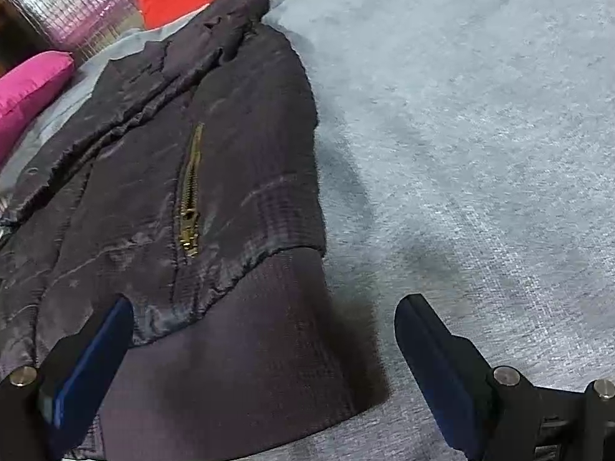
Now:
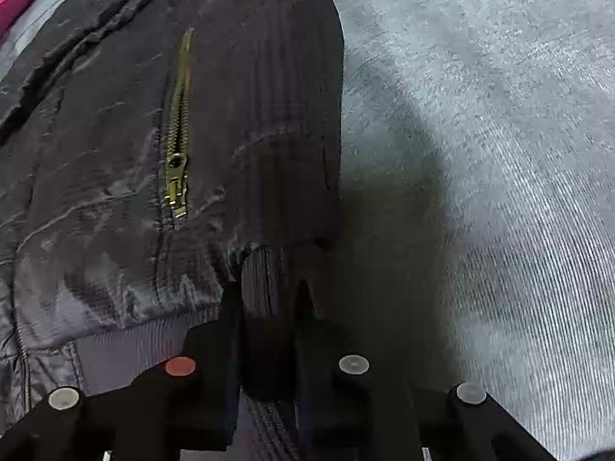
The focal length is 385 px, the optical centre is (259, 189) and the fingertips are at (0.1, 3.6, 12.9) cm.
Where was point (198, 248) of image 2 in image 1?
[208, 275]
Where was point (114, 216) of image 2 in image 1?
[136, 258]
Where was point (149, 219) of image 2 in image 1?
[166, 259]
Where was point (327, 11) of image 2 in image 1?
[309, 106]
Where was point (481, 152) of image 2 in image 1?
[405, 198]
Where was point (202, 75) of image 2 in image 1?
[210, 156]
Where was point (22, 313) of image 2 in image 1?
[42, 344]
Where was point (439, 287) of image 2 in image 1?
[375, 294]
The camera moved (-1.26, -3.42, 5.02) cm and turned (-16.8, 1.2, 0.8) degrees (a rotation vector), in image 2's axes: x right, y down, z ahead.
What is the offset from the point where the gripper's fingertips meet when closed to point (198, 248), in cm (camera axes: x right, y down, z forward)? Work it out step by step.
In image 1: (208, 275)
Lens distortion: small
With the camera's turn undone = (208, 275) rotated by (16.8, -1.2, -0.8) degrees = (201, 161)
Shift in y = 161 - 248 = -87 px
Pixels from centre = 161 - 189 = -28 px
Depth = (focal length * move down - pixels from centre * move ahead) / shift = (385 * (-3.42) - (-28) * 5.02) / (-87) = (-1316.7 - (-140.56)) / (-87) = -1176.14 / (-87) = 13.5 cm
Right of the camera = (x - centre x) * depth / focal length = (198 - 259) * 13.5 / 385 = -2.1 cm
Down from the camera = (y - centre y) * depth / focal length = (248 - 189) * 13.5 / 385 = 2.1 cm
From the fingertips = (right, down, depth) - fingertips = (-2.1, 2.1, 13.5) - (0.1, 3.6, 12.9) = (-2.2, -1.5, 0.6) cm
If I closed now, would that point be between the fingertips? maybe
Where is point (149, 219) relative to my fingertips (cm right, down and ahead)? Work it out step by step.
In image 1: (166, 259)
Lens distortion: small
With the camera's turn undone = (166, 259) rotated by (16.8, -1.2, -0.8) degrees = (159, 147)
Shift in y = 147 - 219 = -72 px
Pixels from centre = 147 - 189 = -42 px
Depth = (focal length * move down - pixels from centre * move ahead) / shift = (385 * (-3.42) - (-42) * 5.02) / (-72) = (-1316.7 - (-210.84)) / (-72) = -1105.86 / (-72) = 15.4 cm
Right of the camera = (x - centre x) * depth / focal length = (149 - 259) * 15.4 / 385 = -4.4 cm
Down from the camera = (y - centre y) * depth / focal length = (219 - 189) * 15.4 / 385 = 1.2 cm
From the fingertips = (right, down, depth) - fingertips = (-4.4, 1.2, 15.4) - (0.1, 3.6, 12.9) = (-4.5, -2.4, 2.5) cm
If I closed now, would that point be between the fingertips? no
